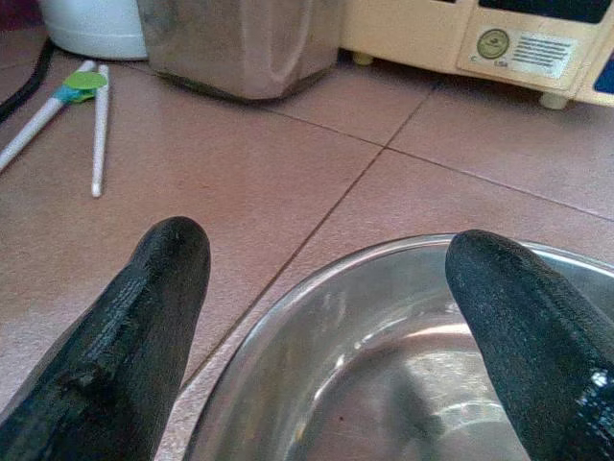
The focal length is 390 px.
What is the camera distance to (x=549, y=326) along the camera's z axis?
66 millimetres

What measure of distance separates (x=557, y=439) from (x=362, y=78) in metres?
0.29

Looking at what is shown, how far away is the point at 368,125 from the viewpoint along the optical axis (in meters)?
0.26

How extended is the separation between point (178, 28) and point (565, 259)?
0.24 meters

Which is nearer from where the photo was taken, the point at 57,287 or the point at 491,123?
the point at 57,287

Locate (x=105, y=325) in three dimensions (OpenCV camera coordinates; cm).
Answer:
(-3.3, 1.5, 6.1)

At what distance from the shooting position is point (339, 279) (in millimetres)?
127

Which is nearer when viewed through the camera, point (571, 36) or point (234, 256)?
point (234, 256)

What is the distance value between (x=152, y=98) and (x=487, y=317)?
0.826 feet

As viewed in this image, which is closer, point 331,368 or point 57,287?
point 331,368

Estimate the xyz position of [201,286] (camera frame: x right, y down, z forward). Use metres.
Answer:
(-0.026, 0.014, 0.092)

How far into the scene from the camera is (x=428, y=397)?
126 millimetres

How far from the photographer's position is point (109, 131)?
8.87 inches

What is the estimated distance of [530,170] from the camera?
0.23m

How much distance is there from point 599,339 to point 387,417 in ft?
0.25

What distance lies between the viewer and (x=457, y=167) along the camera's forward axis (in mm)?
229

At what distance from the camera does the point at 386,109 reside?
0.894 feet

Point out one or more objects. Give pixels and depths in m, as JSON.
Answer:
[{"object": "bowl", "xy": [384, 354], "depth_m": 0.133}]
